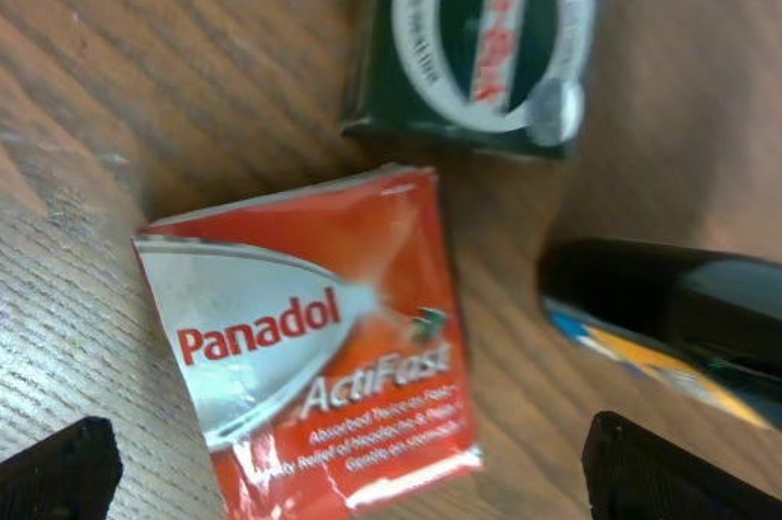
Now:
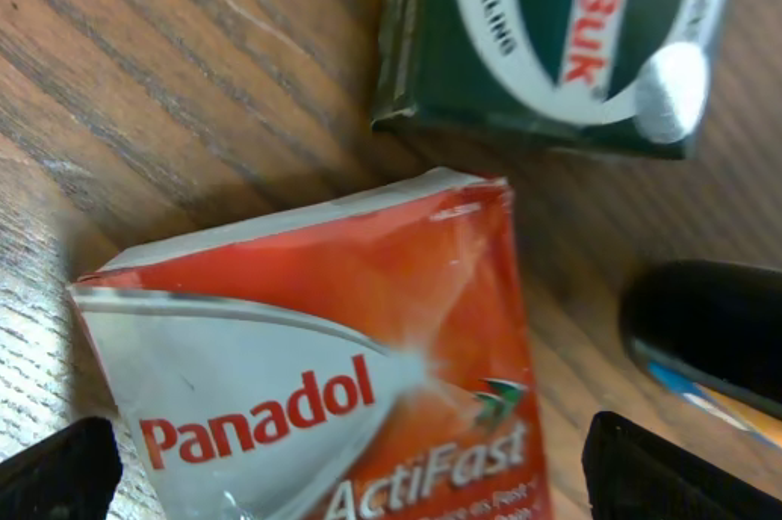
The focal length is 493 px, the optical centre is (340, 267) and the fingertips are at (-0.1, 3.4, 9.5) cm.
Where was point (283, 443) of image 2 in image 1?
[277, 347]
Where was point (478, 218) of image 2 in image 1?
[413, 194]
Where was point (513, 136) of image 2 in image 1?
[442, 140]
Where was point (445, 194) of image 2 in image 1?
[390, 177]
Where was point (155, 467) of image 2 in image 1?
[187, 364]
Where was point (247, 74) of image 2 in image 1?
[249, 94]
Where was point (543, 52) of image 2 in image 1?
[459, 81]
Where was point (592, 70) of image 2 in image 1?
[493, 93]
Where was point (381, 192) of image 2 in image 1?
[347, 179]
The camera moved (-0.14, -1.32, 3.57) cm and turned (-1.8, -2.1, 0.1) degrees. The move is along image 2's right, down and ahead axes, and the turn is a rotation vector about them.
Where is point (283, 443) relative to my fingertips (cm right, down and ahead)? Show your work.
Same point in image 1: (277, 347)
Lens distortion: small
Corrected for the turn = (277, 347) rotated by (1.8, 2.1, -0.1) degrees = (296, 331)
Disparity in y = 331 - 443 = -112 px
Pixels from centre = 331 - 267 = 64 px
Depth = (focal length * move down - pixels from centre * move ahead) / disparity = (493 * (-1.32) - 64 * 3.57) / (-112) = (-650.76 - 228.48) / (-112) = -879.24 / (-112) = 7.9 cm
Right of the camera = (x - centre x) * depth / focal length = (283 - 340) * 7.9 / 493 = -0.9 cm
Down from the camera = (y - centre y) * depth / focal length = (443 - 267) * 7.9 / 493 = 2.8 cm
Offset = (right, down, depth) - fingertips = (-0.9, 2.8, 7.9) - (-0.1, 3.4, 9.5) = (-0.8, -0.6, -1.6) cm
Between the fingers? maybe
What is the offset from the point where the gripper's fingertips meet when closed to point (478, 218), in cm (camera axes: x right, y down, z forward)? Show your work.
Same point in image 1: (413, 194)
Lens distortion: small
Corrected for the turn = (413, 194) rotated by (1.8, 2.1, -0.1) degrees = (432, 177)
Disparity in x = 432 - 478 = -46 px
Pixels from centre = 432 - 340 = 92 px
Depth = (focal length * move right - pixels from centre * move ahead) / disparity = (493 * (-0.14) - 92 * 3.57) / (-46) = (-69.02 - 328.44) / (-46) = -397.46 / (-46) = 8.6 cm
Right of the camera = (x - centre x) * depth / focal length = (478 - 340) * 8.6 / 493 = 2.4 cm
Down from the camera = (y - centre y) * depth / focal length = (218 - 267) * 8.6 / 493 = -0.9 cm
Offset = (right, down, depth) - fingertips = (2.4, -0.9, 8.6) - (-0.1, 3.4, 9.5) = (2.5, -4.3, -0.9) cm
Between the fingers? no
